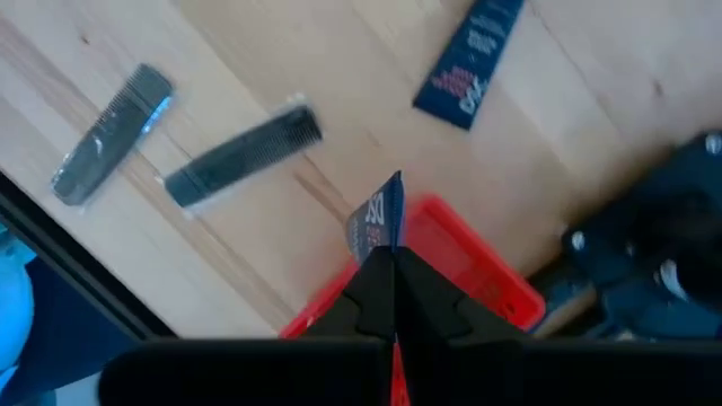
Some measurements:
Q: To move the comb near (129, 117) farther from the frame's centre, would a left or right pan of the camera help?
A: Right
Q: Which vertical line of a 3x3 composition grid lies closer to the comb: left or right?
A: Left
